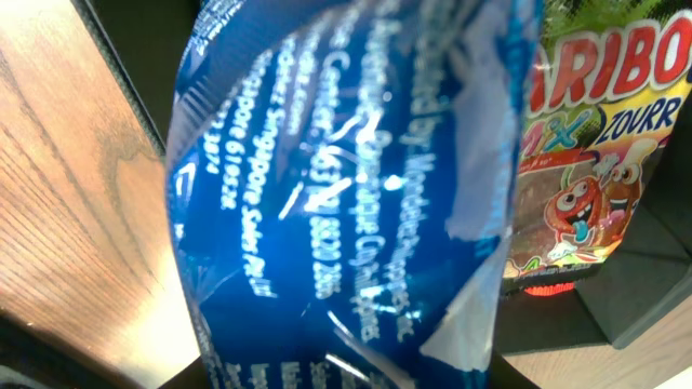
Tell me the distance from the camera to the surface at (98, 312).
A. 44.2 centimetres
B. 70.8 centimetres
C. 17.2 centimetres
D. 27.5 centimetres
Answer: D
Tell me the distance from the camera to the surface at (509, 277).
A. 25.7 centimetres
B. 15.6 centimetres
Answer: B
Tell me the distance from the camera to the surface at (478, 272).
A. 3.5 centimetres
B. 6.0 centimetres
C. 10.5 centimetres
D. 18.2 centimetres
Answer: B
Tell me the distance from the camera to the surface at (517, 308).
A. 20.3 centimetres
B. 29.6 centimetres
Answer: A
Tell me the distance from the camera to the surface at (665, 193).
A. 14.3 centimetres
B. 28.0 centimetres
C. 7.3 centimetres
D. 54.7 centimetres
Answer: A
